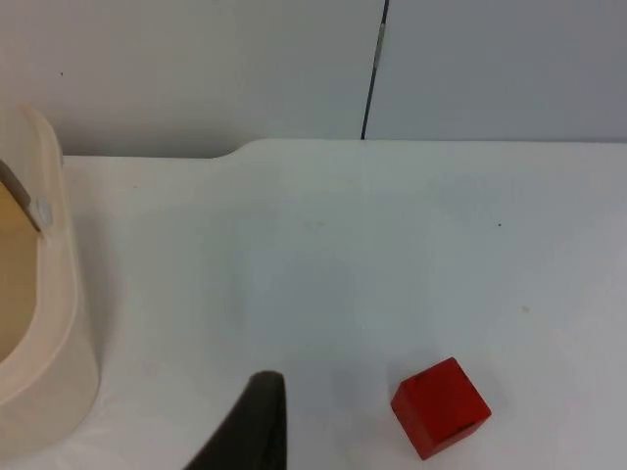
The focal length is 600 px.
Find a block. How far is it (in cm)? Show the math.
Position in the image: (441, 407)
Edges: (403, 427), (473, 385)
Apparent size = √((473 - 403)² + (427 - 385)²) = 82 px
True size ≈ 6.6 cm
Depth = focal length × true size / apparent size = 600 × 6.6 / 82 = 48.3 cm
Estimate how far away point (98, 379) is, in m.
0.481
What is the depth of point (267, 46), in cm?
55.3
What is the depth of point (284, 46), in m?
0.554
